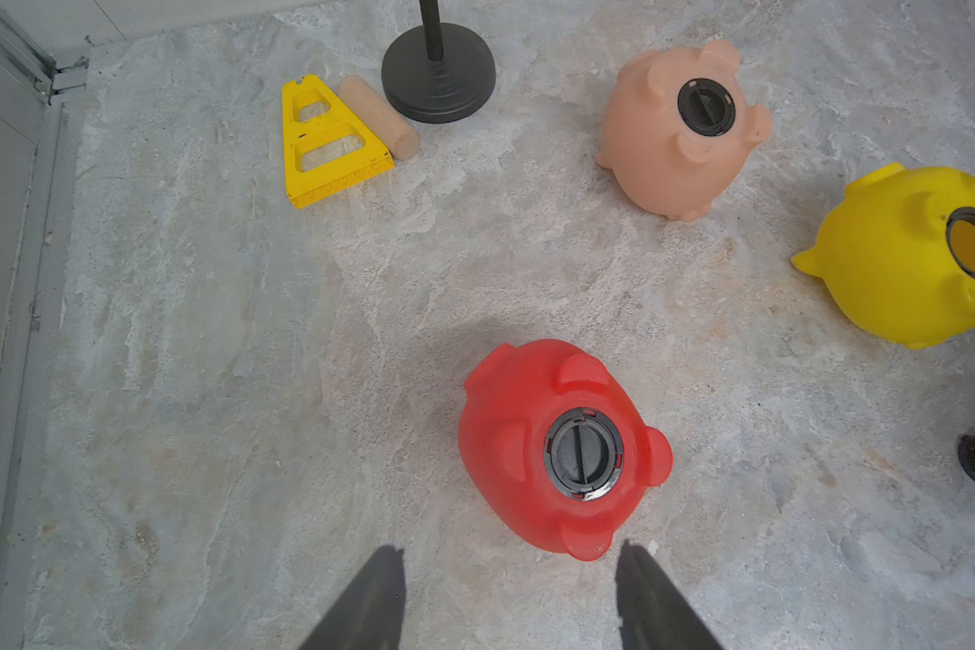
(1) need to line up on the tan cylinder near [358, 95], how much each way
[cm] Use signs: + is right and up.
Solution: (-14.1, 7.1)
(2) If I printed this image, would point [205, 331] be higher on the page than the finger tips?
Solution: yes
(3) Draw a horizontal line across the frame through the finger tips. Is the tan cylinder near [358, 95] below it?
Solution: no
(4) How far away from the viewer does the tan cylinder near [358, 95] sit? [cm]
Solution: 40.3
